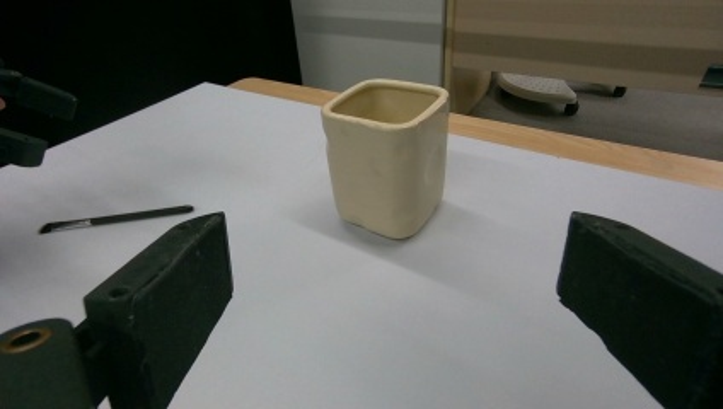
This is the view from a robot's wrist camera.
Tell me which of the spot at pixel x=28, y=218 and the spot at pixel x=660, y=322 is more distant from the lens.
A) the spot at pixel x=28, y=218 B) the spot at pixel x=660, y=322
A) the spot at pixel x=28, y=218
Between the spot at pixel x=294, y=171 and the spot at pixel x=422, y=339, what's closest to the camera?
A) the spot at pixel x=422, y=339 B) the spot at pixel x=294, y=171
A) the spot at pixel x=422, y=339
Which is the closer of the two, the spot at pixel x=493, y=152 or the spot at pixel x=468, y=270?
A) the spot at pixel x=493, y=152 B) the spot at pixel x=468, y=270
B) the spot at pixel x=468, y=270
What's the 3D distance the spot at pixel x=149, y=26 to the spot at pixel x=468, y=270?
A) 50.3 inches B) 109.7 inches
A) 50.3 inches
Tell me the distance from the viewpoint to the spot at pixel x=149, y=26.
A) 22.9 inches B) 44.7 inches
B) 44.7 inches
